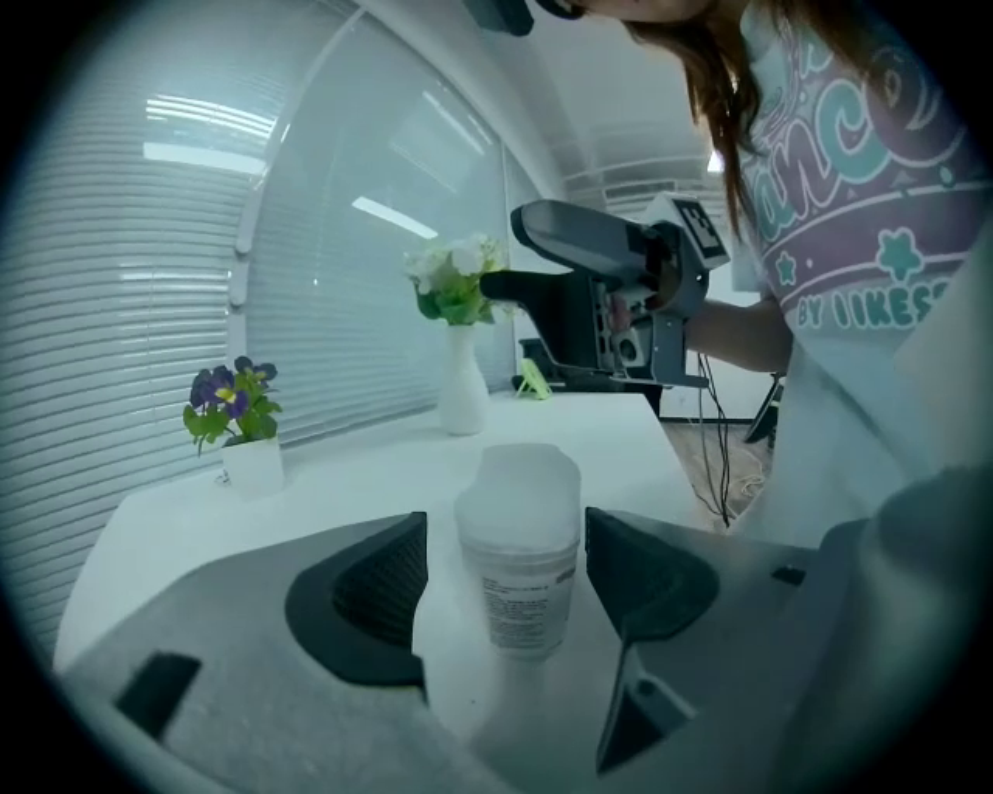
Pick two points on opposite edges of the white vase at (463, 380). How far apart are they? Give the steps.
Physical span: about 7.4 cm
Opposite edges: (442, 380), (483, 380)
Span in the image = 483 - 442 = 41 px
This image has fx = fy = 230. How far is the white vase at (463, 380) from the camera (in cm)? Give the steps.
Distance = focal length * physical span / span in the image = 230 * 7.4 / 41 = 41.5 cm
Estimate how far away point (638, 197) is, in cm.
208.2
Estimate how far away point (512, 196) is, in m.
1.165
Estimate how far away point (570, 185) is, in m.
2.328
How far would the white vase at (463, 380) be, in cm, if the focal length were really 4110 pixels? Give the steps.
Distance = focal length * physical span / span in the image = 4110 * 7.4 / 41 = 741.8 cm
